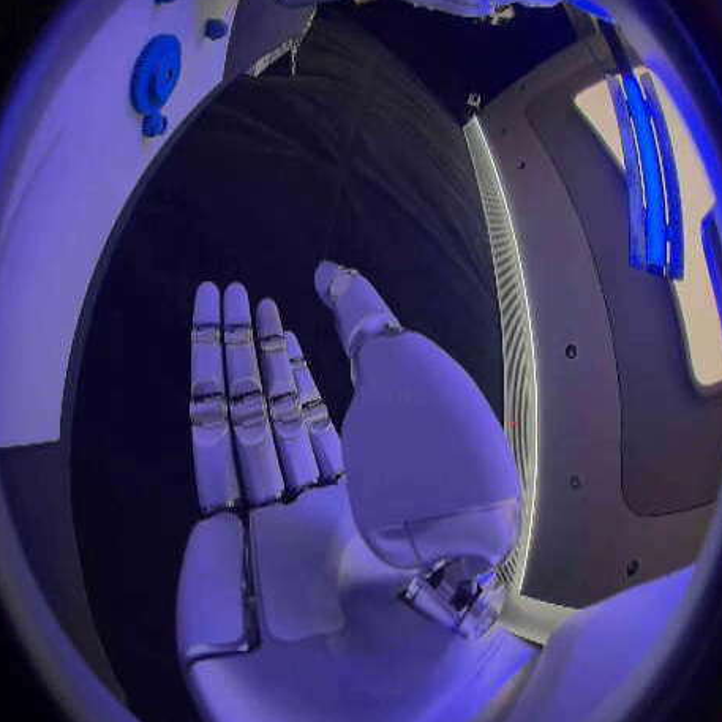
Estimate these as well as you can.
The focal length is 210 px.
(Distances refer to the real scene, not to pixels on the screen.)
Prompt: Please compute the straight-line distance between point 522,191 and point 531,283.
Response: 68 centimeters.

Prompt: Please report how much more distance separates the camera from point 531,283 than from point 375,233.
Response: 48 centimeters.

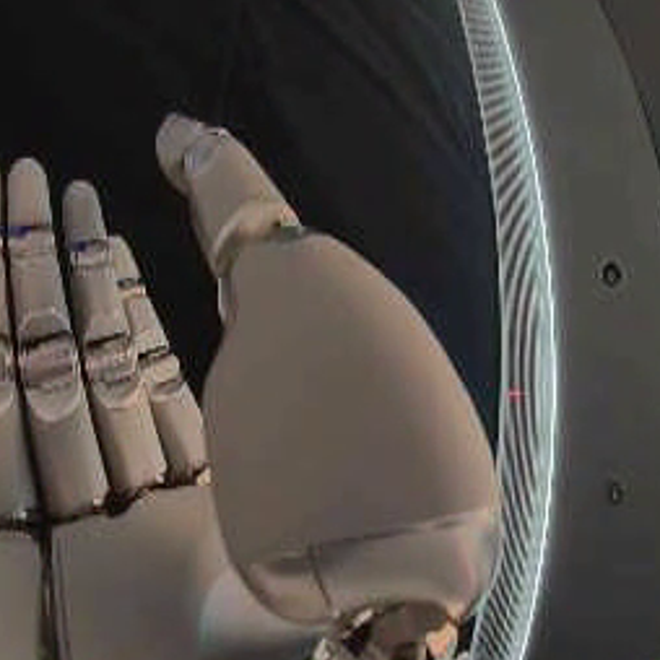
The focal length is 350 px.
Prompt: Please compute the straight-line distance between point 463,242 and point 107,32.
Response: 123 centimeters.

